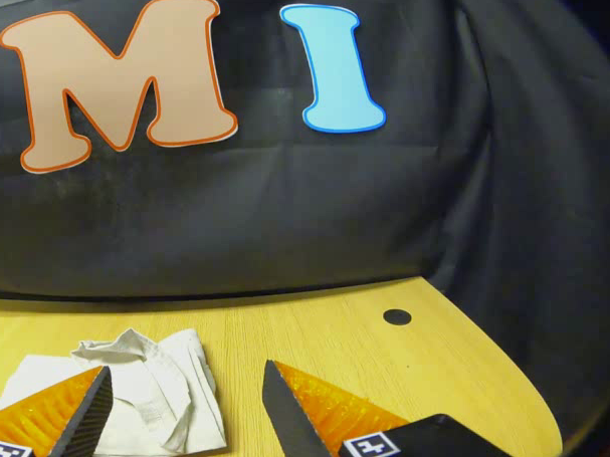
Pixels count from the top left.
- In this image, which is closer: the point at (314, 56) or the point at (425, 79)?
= point at (314, 56)
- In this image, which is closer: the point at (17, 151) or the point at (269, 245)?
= point at (17, 151)
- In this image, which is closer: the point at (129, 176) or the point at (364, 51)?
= point at (129, 176)
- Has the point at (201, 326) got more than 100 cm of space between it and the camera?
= no
